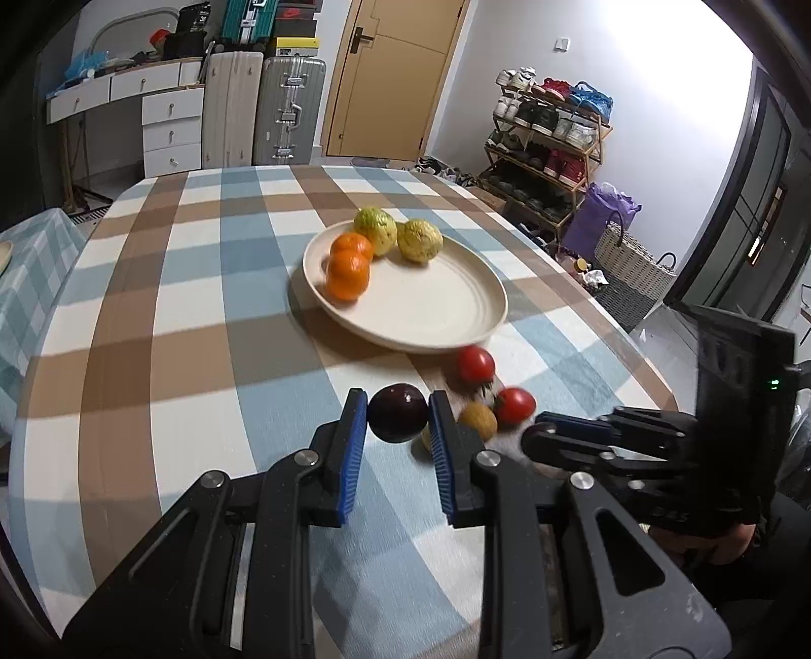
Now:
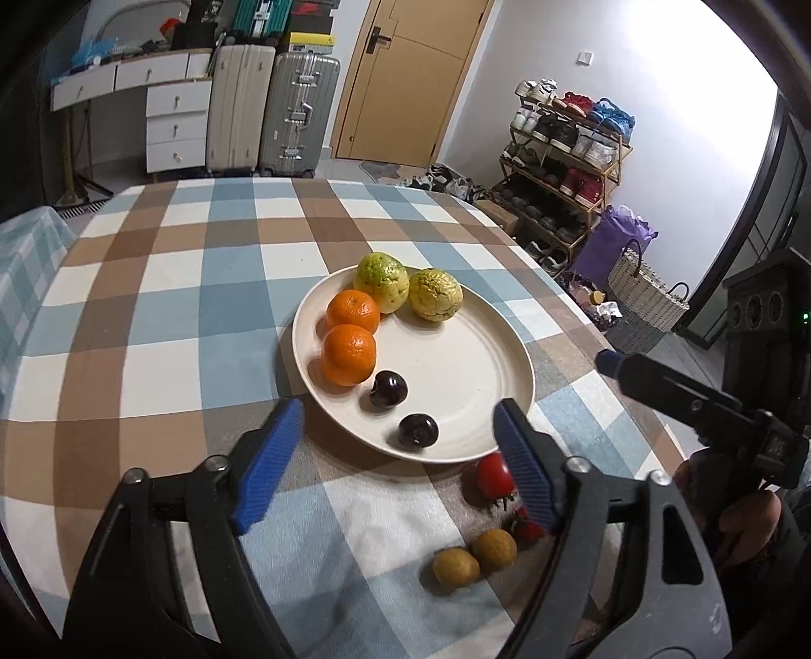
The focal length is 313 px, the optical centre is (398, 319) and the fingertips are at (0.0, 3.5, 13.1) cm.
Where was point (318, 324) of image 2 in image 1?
[323, 261]
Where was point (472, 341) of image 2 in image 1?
[453, 277]
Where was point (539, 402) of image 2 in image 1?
[513, 322]
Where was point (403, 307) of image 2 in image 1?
[392, 250]
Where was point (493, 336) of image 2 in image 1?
[471, 273]
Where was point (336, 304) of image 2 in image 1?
[337, 242]
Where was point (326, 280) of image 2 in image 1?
[327, 230]
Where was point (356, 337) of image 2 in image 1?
[353, 257]
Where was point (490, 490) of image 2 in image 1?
[470, 377]
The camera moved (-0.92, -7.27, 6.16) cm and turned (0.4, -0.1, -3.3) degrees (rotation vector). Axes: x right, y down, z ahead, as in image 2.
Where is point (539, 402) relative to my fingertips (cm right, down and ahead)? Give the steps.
Same point in image 1: (513, 322)
Lens distortion: too large to triangulate
Depth ≈ 30.1 cm
Right of the camera ≈ 15.1 cm
Down from the camera ≈ 8.9 cm
From the fingertips = (right, down, depth) - fingertips = (15.1, 8.9, 30.1) - (0.0, 3.5, 13.1) = (15.1, 5.4, 17.0) cm
Is that point where the fingertips would close? no
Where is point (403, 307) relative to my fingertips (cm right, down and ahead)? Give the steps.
Same point in image 1: (392, 250)
Lens distortion: small
Corrected for the turn = (392, 250) rotated by (-0.4, 0.1, 3.3) degrees = (396, 252)
Parallax in y = 252 - 307 = -55 px
Pixels from centre = 252 - 319 = -67 px
Depth = (focal length × move down - pixels from centre × move ahead) / parallax = (313 × (-7.27) - (-67) × 6.16) / (-55) = (-2275.51 - (-412.72)) / (-55) = -1862.79 / (-55) = 33.9 cm
Right of the camera = (x - centre x) × depth / focal length = (403 - 398) × 33.9 / 313 = 0.5 cm
Down from the camera = (y - centre y) × depth / focal length = (307 - 319) × 33.9 / 313 = -1.3 cm
From the fingertips = (right, down, depth) - fingertips = (0.5, -1.3, 33.9) - (0.0, 3.5, 13.1) = (0.5, -4.8, 20.8) cm
Is that point where the fingertips would close? no
